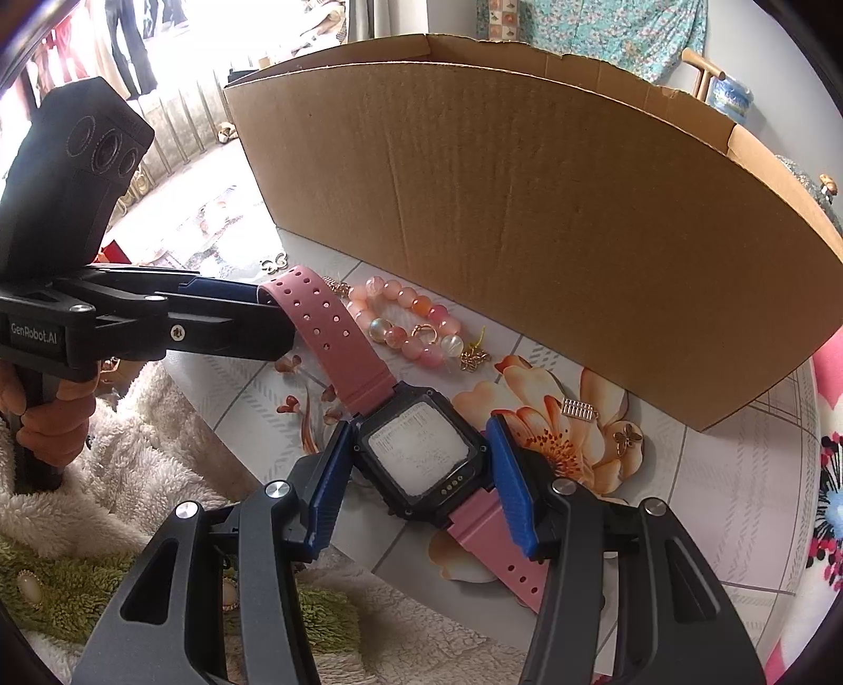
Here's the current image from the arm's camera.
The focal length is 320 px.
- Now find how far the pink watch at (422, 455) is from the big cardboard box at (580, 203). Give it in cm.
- About 9.6 cm apart.
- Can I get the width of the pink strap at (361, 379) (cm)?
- Around 2.0 cm, I'd say.
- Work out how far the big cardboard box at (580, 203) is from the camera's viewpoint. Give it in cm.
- The depth is 7.6 cm.
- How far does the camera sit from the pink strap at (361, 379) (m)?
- The depth is 0.126 m.
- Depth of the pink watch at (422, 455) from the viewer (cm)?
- That's 11.0 cm.
